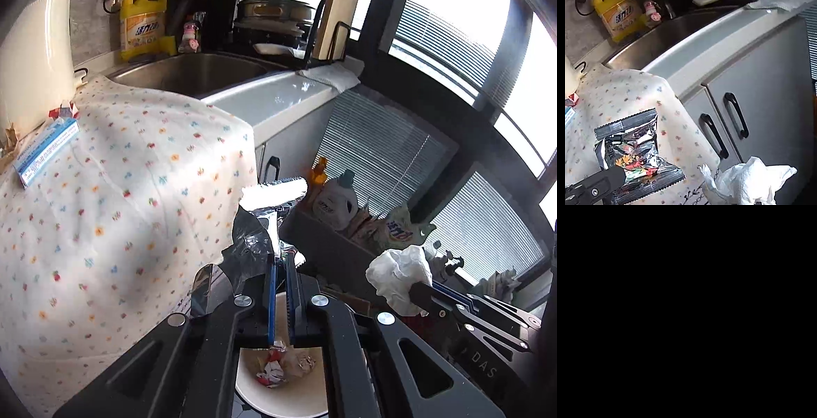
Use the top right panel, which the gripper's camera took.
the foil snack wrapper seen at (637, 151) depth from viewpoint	7.5 inches
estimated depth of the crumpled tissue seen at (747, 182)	4.4 inches
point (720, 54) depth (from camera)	13.4 inches
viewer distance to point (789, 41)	17.6 inches
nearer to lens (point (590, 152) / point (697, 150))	point (590, 152)
